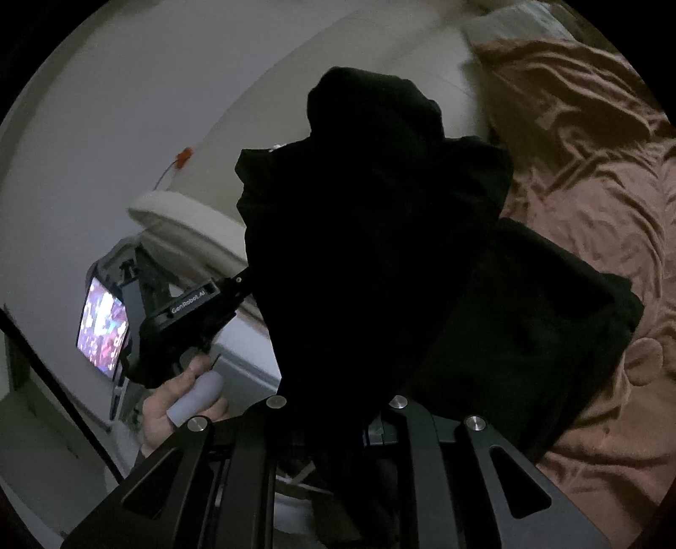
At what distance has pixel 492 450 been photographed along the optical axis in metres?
0.056

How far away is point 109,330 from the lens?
603 mm

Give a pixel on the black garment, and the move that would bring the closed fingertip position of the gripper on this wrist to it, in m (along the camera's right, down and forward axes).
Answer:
[380,236], offset (0.011, -0.051, -0.057)

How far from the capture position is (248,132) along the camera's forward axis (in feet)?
1.743

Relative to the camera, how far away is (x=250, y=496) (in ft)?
0.149

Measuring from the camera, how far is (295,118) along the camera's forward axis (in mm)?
533

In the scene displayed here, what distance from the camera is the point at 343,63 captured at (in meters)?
0.509

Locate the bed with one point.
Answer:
(592, 202)

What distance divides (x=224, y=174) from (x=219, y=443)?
0.616m

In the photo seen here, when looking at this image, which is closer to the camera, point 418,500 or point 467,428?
point 418,500

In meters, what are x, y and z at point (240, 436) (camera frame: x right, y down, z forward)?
(-0.027, 0.043, 0.065)

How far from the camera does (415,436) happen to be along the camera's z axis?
0.212ft

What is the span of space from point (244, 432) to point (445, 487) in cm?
5.7

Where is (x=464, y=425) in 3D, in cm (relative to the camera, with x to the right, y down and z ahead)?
(4.0, 4.2, 6.7)

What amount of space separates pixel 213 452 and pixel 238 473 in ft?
0.055

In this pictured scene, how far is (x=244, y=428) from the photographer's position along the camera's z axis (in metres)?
0.069
